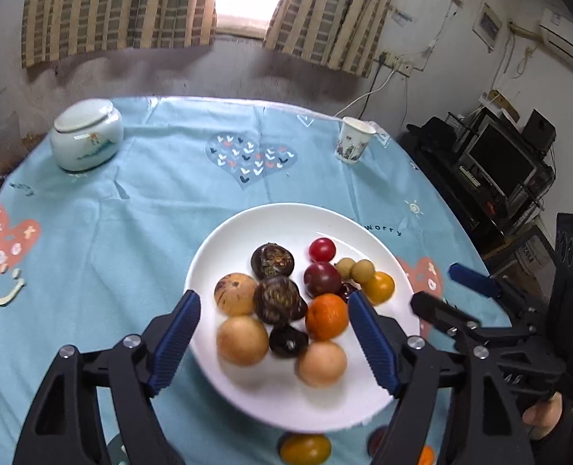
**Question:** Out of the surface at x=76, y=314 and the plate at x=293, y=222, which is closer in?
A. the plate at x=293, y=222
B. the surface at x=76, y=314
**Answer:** B

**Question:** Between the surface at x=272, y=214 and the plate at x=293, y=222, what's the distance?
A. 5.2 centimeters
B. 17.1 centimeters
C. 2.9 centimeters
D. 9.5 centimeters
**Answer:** C

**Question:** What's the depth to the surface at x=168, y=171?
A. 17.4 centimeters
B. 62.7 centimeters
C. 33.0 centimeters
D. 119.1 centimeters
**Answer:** C

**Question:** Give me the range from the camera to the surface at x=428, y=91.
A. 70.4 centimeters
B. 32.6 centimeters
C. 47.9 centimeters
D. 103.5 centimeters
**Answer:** D

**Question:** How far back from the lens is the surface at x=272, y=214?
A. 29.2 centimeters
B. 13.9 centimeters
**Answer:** A

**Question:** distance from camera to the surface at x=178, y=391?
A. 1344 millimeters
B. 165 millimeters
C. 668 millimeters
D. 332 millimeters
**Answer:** B

